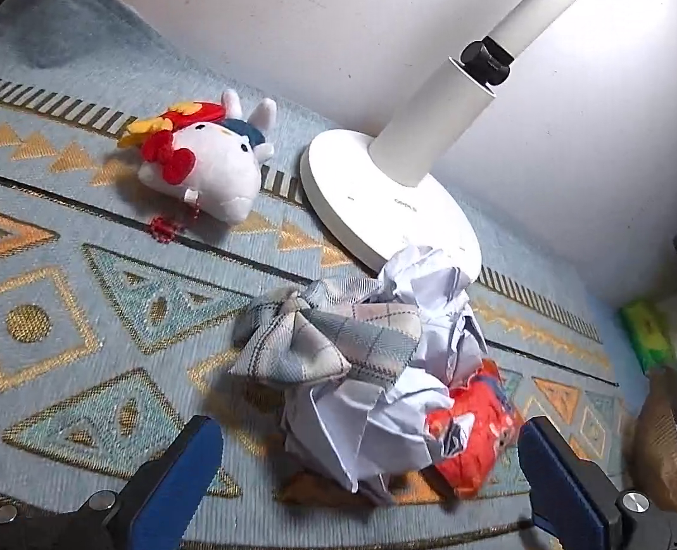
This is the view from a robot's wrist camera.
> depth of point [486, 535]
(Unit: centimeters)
The depth is 15.5 cm.
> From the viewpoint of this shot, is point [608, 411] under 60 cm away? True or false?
true
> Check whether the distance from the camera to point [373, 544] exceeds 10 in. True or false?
false
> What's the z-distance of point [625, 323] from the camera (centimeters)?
It's about 54.4 cm away.
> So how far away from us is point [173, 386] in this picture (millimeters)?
Close to 131 mm.
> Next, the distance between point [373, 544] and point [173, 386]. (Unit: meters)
I'd say 0.100 m.
